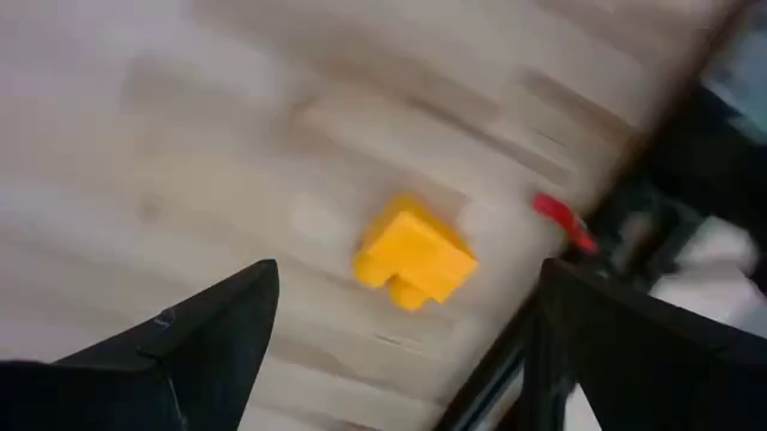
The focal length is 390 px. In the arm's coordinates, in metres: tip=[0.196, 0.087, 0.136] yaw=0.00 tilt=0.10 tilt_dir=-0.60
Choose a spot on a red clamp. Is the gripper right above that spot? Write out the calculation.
Red clamp: at (563, 224)
Spot straight below the gripper: (379, 145)
Gap right in the image ≈ 0.130 m
Gap up in the image ≈ -0.058 m
Image right, in the arm's axes = (cos(yaw), sin(yaw)) = (cos(0.00), sin(0.00)) = (1.000, 0.000)
Image up, in the arm's axes = (-sin(yaw), cos(yaw)) = (0.000, 1.000)
Move = gap right · image right + gap up · image up = 0.130 · (1.000, 0.000) + (-0.058) · (0.000, 1.000) = (0.130, -0.058) m
New position = tip + move = (0.196, 0.087) + (0.130, -0.058) = (0.326, 0.029) m
Distance to move = √(0.130² + (-0.058)²) = 0.142 m
Lined up (within 0.02 m)? 0.142 ≥ 0.02, so no
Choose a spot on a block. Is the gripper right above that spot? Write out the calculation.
Block: at (412, 254)
Spot straight below the gripper: (379, 145)
Gap right in the image ≈ 0.018 m
Gap up in the image ≈ -0.060 m
Image right, in the arm's axes = (cos(yaw), sin(yaw)) = (cos(0.00), sin(0.00)) = (1.000, 0.000)
Image up, in the arm's axes = (-sin(yaw), cos(yaw)) = (0.000, 1.000)
Move = gap right · image right + gap up · image up = 0.018 · (1.000, 0.000) + (-0.060) · (0.000, 1.000) = (0.018, -0.060) m
New position = tip + move = (0.196, 0.087) + (0.018, -0.060) = (0.214, 0.027) m
Distance to move = √(0.018² + (-0.060)²) = 0.063 m
Lined up (within 0.02 m)? 0.063 ≥ 0.02, so no
